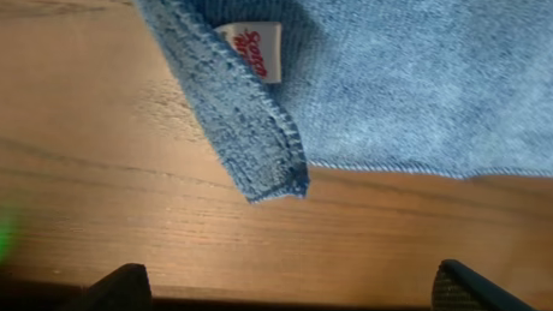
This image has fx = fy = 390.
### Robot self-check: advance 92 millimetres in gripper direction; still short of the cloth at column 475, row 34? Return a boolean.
false

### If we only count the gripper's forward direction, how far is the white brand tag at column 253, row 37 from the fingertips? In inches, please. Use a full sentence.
The white brand tag at column 253, row 37 lies ahead of the gripper tips, along the gripper axis, by 1.8 inches.

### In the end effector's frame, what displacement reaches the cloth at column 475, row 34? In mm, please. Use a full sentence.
In the gripper's own frame, the offset from the fingertips to the cloth at column 475, row 34 is 60 millimetres right, 50 millimetres up and 52 millimetres forward.

